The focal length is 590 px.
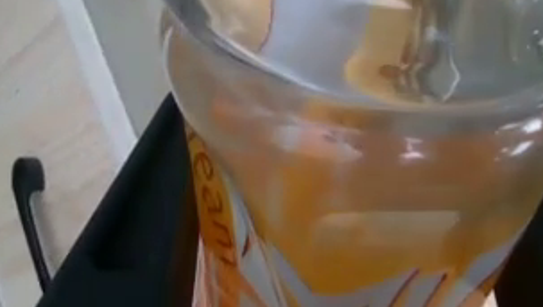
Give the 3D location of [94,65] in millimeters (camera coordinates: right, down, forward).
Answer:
(-110, -55, 369)

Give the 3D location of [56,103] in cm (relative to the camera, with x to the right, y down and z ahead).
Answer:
(-13.6, -3.2, 37.9)

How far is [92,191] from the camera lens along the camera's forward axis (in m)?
0.361

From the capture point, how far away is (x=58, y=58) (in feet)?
1.243

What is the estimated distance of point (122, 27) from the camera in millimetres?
401

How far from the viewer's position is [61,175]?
1.235ft

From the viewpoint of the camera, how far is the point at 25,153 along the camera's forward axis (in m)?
0.397

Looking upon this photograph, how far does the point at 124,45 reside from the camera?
1.288ft

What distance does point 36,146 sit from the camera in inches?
15.39

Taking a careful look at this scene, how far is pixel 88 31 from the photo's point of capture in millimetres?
377

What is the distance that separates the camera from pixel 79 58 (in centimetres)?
36.9

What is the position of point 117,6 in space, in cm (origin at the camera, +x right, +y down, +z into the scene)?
(-10.6, -10.2, 40.7)
